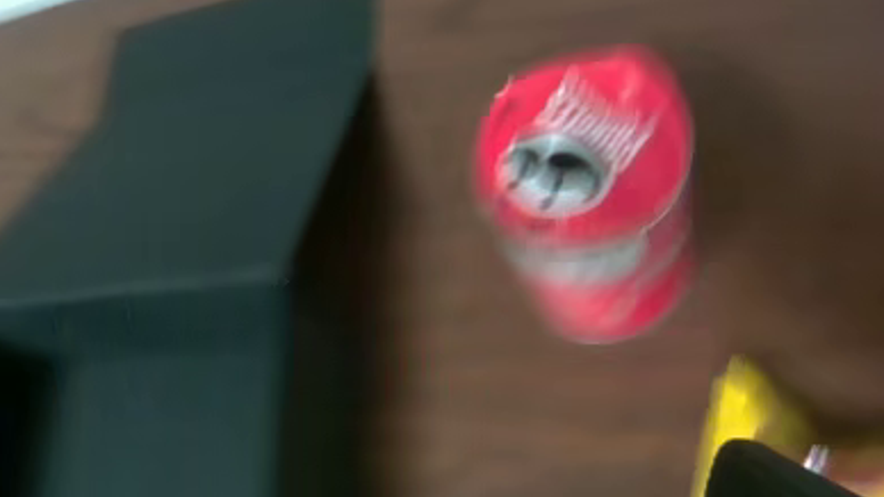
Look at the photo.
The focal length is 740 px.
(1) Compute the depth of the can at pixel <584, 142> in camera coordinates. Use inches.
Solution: 9 inches.
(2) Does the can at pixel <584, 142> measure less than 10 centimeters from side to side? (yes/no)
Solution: Yes.
